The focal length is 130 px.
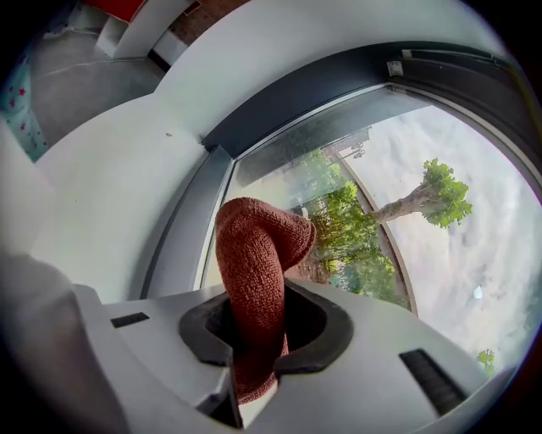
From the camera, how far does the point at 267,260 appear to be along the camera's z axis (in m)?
0.073

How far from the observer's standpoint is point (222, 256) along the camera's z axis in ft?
0.236

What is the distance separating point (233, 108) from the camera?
0.313 meters

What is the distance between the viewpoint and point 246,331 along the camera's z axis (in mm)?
63

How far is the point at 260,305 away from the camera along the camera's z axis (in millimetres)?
66

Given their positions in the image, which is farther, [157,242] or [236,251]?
[157,242]

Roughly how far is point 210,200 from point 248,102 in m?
0.281

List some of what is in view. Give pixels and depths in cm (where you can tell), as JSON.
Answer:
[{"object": "red-brown knitted cloth", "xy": [254, 271], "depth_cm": 6.9}, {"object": "window glass", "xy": [406, 221]}]

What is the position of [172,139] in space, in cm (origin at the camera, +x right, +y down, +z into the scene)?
(-27.1, -20.5, 27.3)

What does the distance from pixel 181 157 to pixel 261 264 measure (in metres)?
0.371

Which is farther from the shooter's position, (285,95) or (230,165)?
(230,165)

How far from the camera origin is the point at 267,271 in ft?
0.233

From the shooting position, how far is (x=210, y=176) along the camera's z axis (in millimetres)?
301

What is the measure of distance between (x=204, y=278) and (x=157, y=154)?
11.77 inches

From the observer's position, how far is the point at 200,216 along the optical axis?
240 millimetres

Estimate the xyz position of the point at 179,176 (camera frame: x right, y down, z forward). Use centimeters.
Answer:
(-22.6, -9.2, 27.5)

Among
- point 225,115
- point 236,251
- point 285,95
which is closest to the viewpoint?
point 236,251

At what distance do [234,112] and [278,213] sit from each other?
0.367 m
